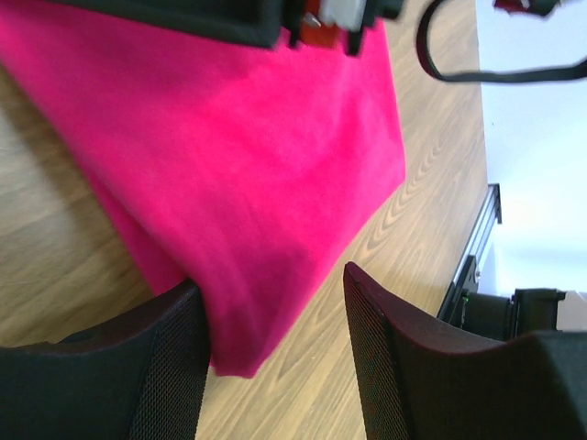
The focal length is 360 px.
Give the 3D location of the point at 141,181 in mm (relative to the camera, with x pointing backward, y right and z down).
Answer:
(-124, -53, -15)

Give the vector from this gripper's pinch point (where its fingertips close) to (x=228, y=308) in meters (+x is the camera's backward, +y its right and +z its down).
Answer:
(0.003, -0.021, 0.016)

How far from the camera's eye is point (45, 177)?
0.365ft

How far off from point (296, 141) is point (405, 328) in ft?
0.413

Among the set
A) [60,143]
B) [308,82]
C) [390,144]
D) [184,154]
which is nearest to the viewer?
[60,143]

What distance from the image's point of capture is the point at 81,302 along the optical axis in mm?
121

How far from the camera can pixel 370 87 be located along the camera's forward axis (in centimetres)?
24.2

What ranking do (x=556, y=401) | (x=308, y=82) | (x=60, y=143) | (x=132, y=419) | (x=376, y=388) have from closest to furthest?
1. (x=556, y=401)
2. (x=132, y=419)
3. (x=376, y=388)
4. (x=60, y=143)
5. (x=308, y=82)

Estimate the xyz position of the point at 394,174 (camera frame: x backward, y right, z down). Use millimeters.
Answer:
(-283, 78, -39)

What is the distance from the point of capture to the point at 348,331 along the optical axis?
0.881 feet

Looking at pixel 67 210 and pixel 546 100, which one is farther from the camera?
pixel 546 100

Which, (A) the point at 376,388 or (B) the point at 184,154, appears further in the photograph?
(B) the point at 184,154

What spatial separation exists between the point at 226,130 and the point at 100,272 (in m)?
0.074

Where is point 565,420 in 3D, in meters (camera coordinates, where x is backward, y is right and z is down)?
(-0.032, 0.024, 0.017)

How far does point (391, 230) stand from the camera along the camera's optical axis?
1.059 feet

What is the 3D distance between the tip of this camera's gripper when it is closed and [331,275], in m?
0.104

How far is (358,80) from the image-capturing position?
0.229 m

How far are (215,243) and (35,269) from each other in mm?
59

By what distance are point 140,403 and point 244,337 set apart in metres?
0.084

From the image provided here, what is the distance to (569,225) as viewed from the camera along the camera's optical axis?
2.190ft

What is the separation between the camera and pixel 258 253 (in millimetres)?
158

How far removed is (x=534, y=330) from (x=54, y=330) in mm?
479

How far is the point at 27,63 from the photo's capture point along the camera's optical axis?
0.335ft

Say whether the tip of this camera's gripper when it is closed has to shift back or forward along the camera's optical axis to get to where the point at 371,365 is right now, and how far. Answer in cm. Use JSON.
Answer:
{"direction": "back", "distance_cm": 5.4}

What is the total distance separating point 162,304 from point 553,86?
27.07 inches

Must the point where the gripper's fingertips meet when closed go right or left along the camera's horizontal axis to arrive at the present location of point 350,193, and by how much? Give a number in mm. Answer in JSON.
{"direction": "right", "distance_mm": 40}
